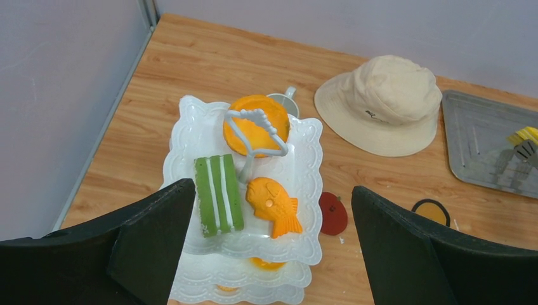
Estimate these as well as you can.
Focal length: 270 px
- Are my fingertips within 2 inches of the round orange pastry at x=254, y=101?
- no
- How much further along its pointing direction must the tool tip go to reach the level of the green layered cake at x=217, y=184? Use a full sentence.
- Looking down the gripper's axis, the fingertips are behind the green layered cake at x=217, y=184 by 1.7 inches.
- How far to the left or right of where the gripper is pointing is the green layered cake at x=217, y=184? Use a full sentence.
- Taken left-right from the claw, the green layered cake at x=217, y=184 is located 1.8 inches left.
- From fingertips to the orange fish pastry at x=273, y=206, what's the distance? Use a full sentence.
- The distance from the fingertips to the orange fish pastry at x=273, y=206 is 3.7 inches.
